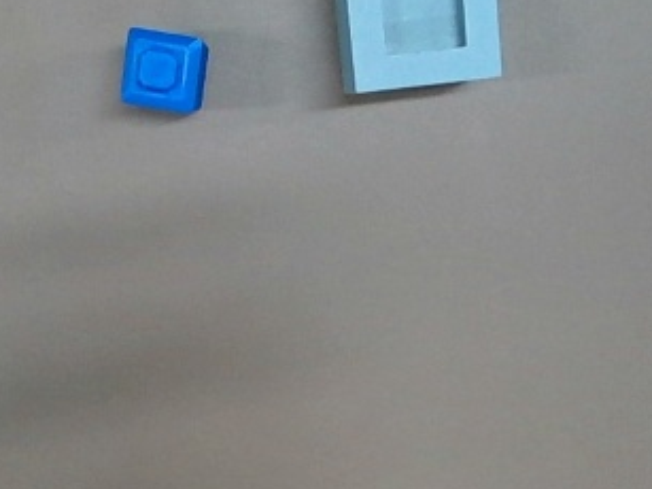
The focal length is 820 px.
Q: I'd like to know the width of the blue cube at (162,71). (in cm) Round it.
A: It measures about 5 cm.
